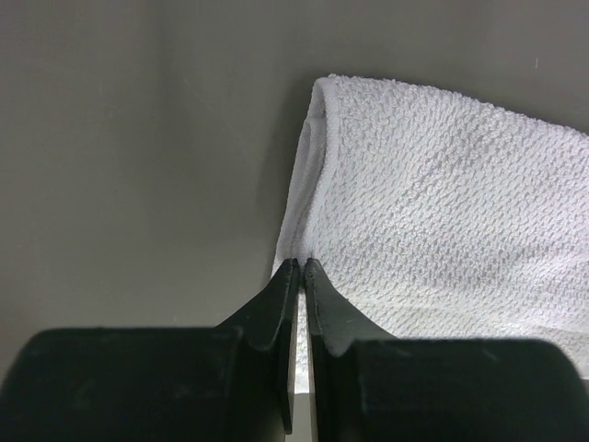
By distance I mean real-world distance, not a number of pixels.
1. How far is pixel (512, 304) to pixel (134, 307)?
19 cm
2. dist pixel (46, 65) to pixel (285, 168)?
10 cm
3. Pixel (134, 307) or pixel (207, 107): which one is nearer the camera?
Pixel (207, 107)
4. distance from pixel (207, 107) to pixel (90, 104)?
4 cm
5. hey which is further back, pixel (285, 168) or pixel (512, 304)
Pixel (512, 304)
